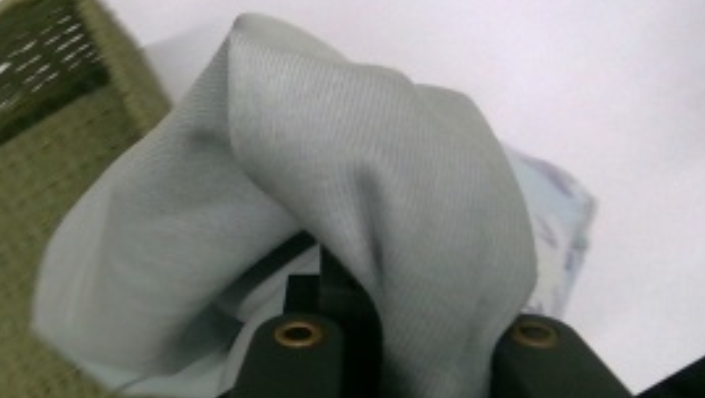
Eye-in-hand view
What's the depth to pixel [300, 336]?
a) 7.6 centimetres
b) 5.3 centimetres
a
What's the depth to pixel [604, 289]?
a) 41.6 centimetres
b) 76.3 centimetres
a
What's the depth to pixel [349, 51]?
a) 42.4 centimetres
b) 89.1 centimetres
a
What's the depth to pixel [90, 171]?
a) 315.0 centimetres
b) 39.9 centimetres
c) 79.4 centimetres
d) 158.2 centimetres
b
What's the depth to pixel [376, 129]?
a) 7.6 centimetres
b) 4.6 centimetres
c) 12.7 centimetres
a
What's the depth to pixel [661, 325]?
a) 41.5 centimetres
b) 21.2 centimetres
a
